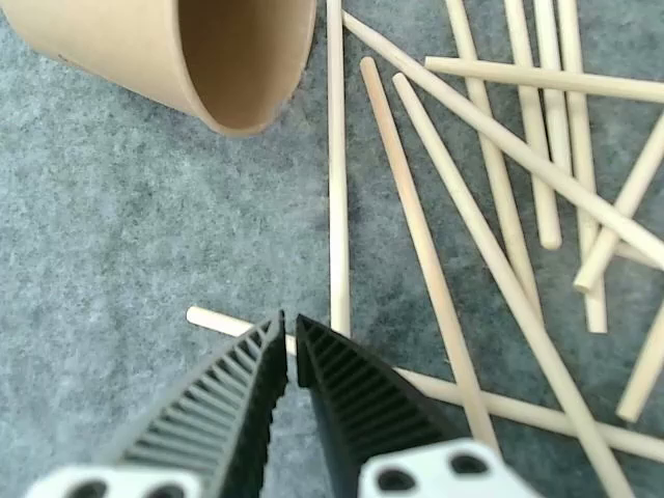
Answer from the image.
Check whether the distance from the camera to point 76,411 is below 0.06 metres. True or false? False.
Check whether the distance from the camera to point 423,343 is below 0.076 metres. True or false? False.
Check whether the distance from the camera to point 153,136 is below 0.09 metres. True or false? False.
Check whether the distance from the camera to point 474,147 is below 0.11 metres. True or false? False.
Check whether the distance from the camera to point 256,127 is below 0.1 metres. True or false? False.
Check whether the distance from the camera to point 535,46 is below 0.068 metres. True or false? False.
